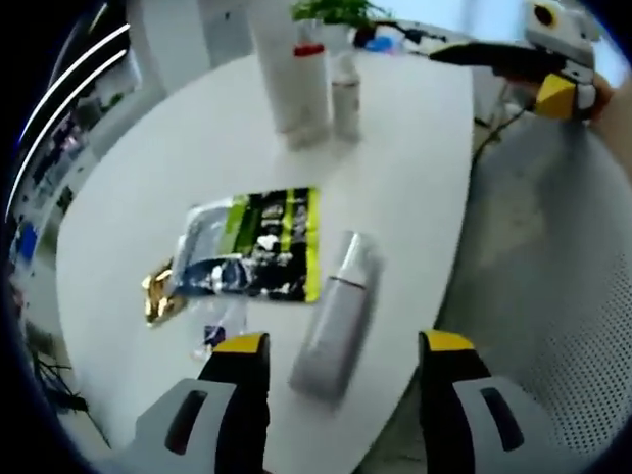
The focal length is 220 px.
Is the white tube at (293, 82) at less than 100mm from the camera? no
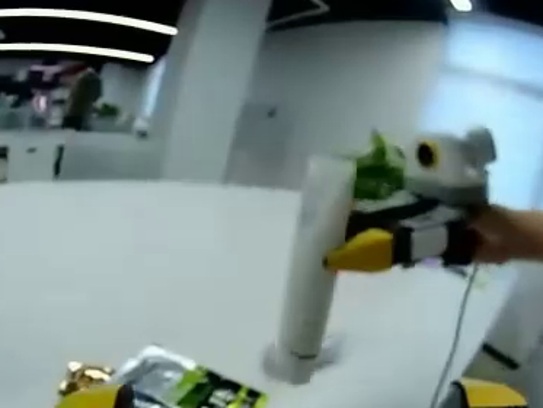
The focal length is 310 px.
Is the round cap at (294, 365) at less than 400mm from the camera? yes
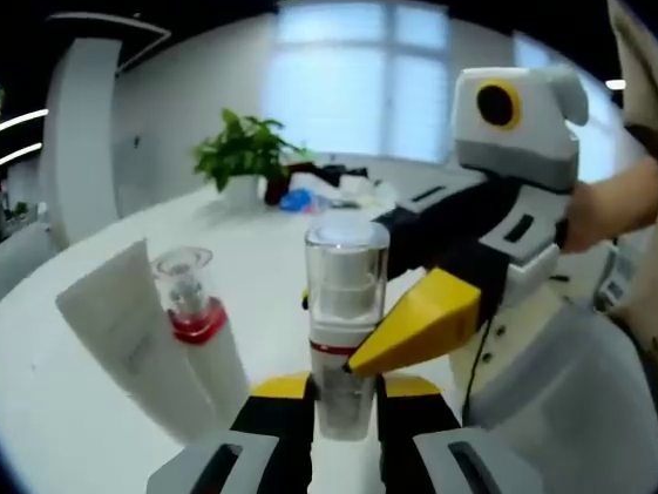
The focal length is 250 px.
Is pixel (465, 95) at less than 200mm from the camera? yes
